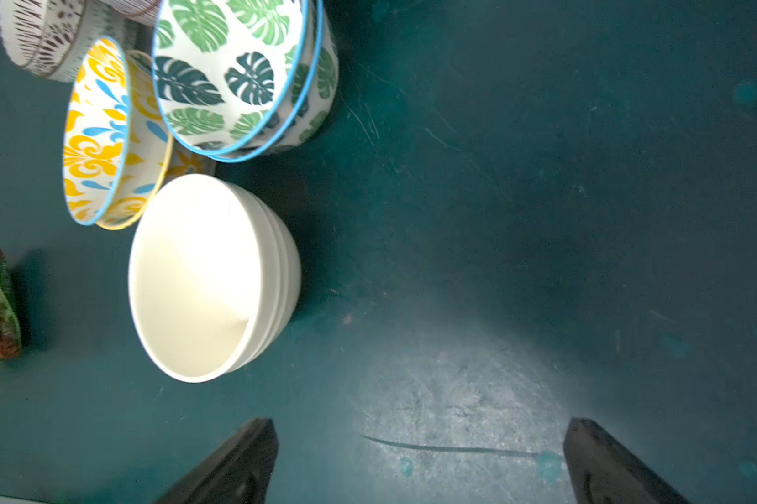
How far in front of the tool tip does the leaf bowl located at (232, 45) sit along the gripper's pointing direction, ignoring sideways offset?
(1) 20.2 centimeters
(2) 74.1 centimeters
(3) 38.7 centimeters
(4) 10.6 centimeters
(1)
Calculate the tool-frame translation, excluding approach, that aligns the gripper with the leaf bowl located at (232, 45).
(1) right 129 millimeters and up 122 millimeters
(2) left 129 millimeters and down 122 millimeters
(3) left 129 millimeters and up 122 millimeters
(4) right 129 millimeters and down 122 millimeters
(3)
